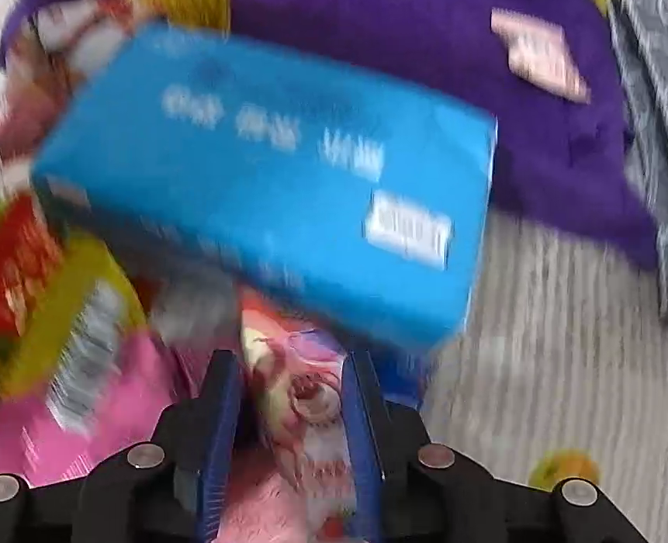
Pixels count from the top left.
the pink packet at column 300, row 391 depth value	10 cm.
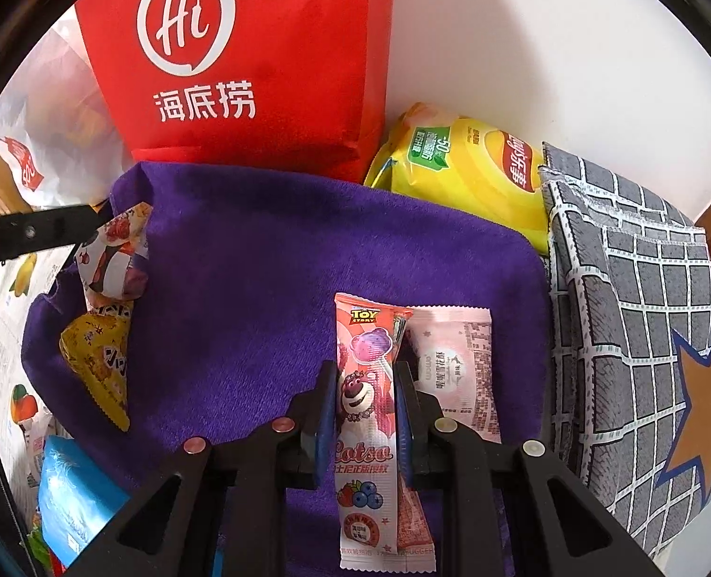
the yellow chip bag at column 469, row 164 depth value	18 cm.
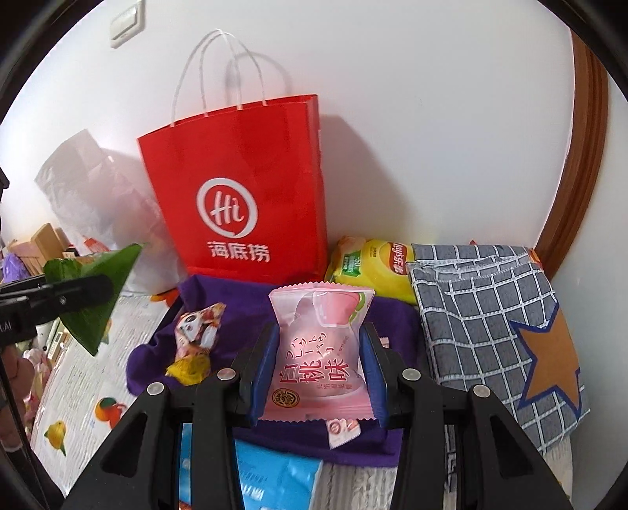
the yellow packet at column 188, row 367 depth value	22 cm.
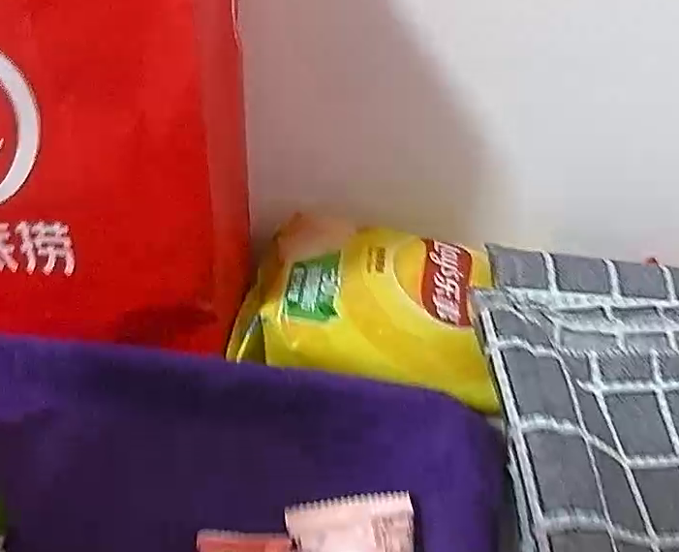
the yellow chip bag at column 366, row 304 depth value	30 cm.
